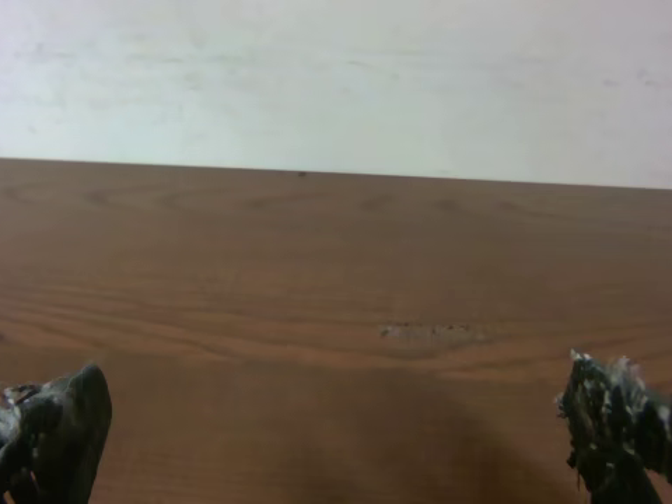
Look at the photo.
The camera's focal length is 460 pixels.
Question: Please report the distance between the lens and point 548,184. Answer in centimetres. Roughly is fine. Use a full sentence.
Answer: The depth of point 548,184 is 60 centimetres.

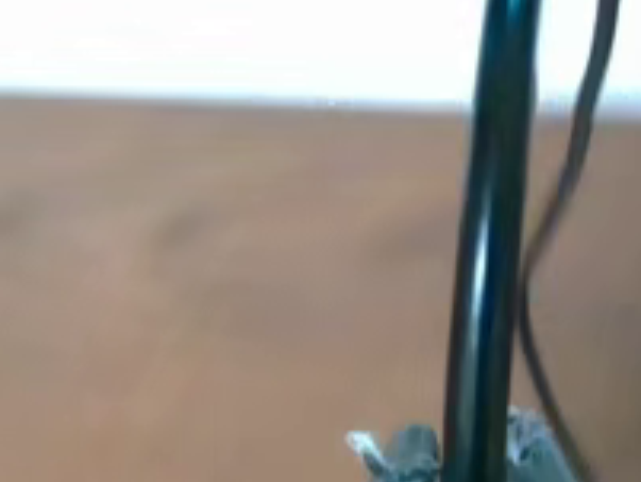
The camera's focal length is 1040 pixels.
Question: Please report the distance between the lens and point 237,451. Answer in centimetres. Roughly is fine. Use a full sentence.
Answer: The depth of point 237,451 is 44 centimetres.

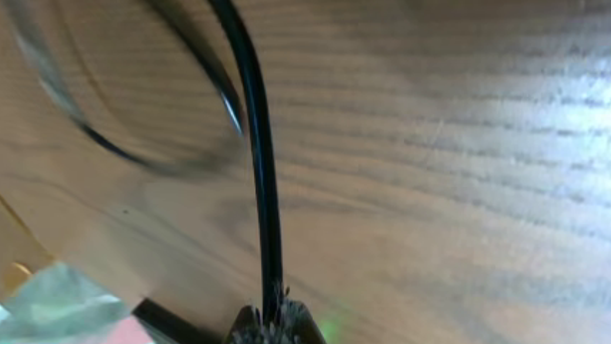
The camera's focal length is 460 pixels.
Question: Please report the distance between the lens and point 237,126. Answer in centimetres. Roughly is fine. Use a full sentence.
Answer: The depth of point 237,126 is 17 centimetres.

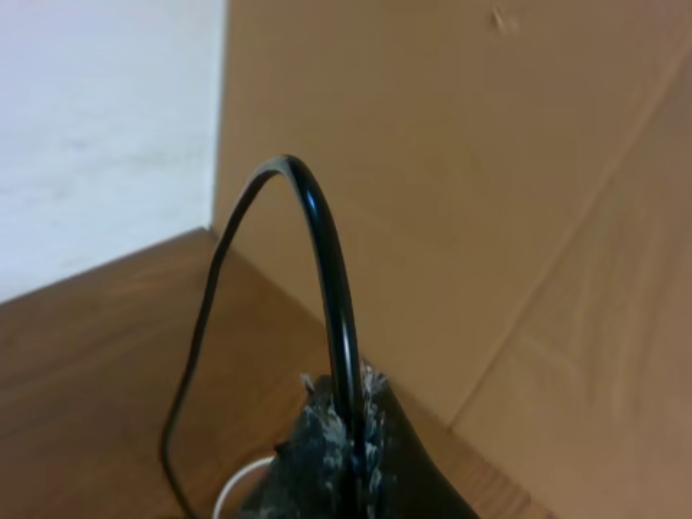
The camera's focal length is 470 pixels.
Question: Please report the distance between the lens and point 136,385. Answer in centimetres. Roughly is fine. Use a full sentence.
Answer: The depth of point 136,385 is 45 centimetres.

